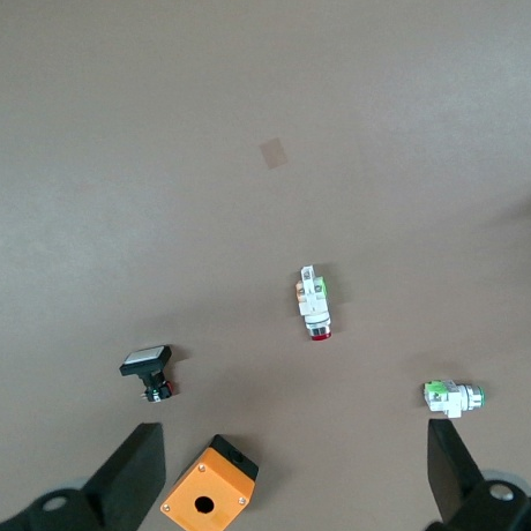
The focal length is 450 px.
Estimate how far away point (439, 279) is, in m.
0.518
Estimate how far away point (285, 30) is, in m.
0.483
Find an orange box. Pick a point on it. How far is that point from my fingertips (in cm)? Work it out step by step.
Where the fingertips would meet: at (298, 431), depth ≈ 16.4 cm
Orange box: at (210, 490), depth ≈ 49.3 cm
Forward = object depth - fingertip depth = 49.3 - 16.4 = 32.9 cm
Right of the fingertips ≈ -11.8 cm
Down from the fingertips ≈ 19.0 cm
Straight-line distance = √(forward² + right² + down²) = √(32.9² + (-11.8)² + 19.0²) = 39.8 cm
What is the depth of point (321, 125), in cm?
49.6
